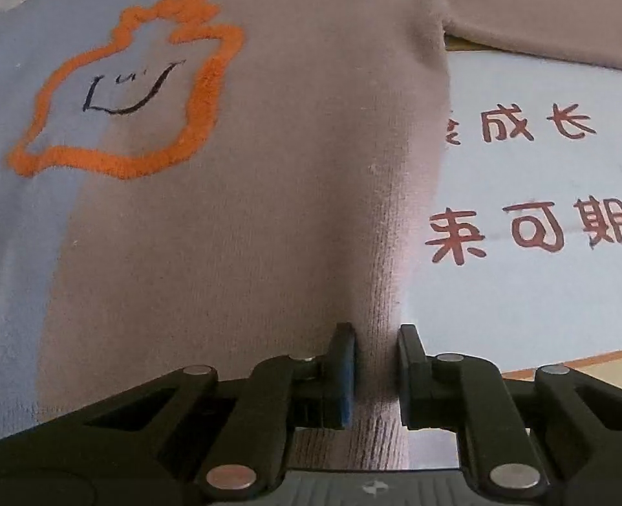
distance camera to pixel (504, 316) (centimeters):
16.9
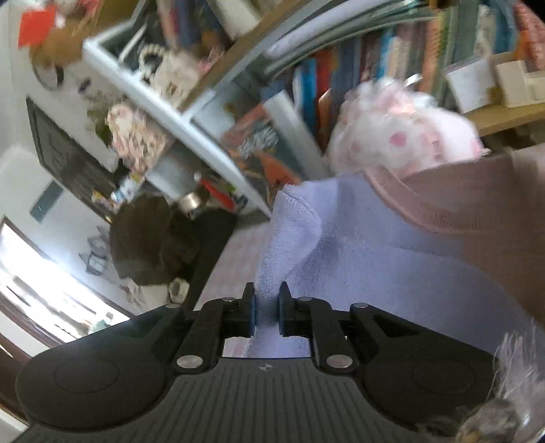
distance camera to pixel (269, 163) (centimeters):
41.3
